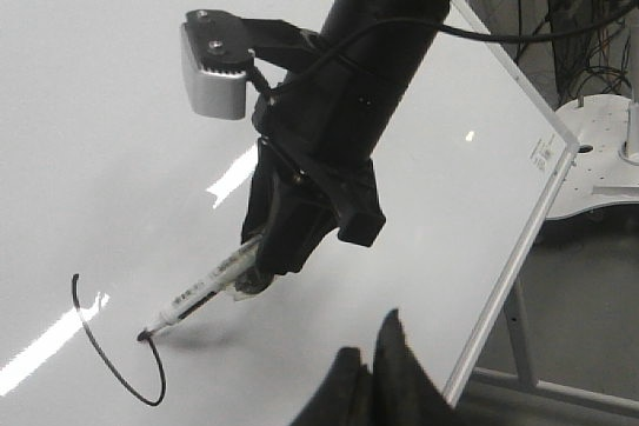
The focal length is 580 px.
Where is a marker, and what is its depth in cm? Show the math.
Position in the image: (186, 303)
Edges: (139, 340), (257, 248)
Size in pixels = √((257 - 139)² + (340 - 248)²) = 150 px
Actual size ≈ 10.0 cm
Depth = focal length · actual size / size in pixels = 580 · 10.0 / 150 = 38.7 cm
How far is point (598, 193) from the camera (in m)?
1.657
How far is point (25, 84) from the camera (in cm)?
38.8
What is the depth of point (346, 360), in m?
0.114
